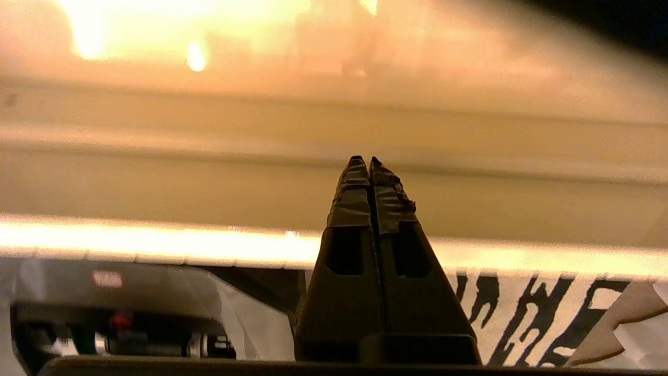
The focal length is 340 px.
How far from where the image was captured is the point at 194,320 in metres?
0.446

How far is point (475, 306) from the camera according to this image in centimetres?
80.2
